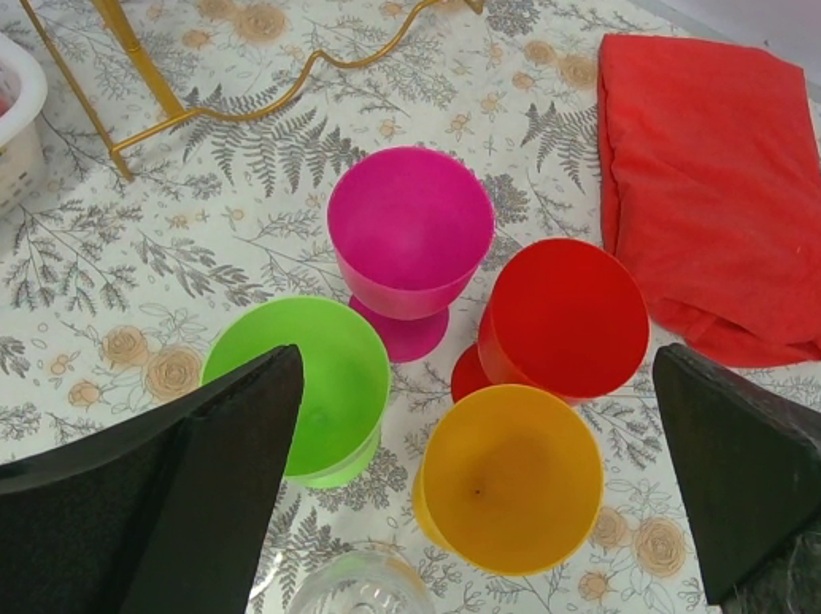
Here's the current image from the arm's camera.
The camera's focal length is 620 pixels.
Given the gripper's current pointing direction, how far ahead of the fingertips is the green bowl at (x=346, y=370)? 3.6 inches.
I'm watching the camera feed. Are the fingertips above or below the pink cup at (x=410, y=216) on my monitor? Below.
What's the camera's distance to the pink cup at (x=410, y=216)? 14.8 inches.
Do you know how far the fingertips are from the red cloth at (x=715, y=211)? 16.0 inches.
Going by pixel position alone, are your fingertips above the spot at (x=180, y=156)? No.
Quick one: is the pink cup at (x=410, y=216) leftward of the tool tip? Yes.
